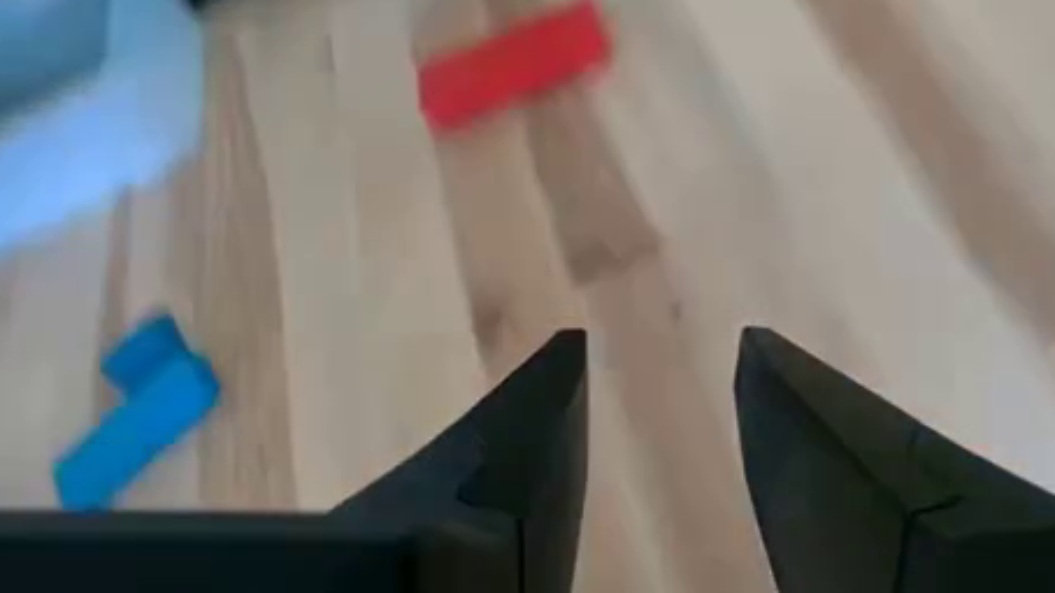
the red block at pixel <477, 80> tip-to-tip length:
0.091 m
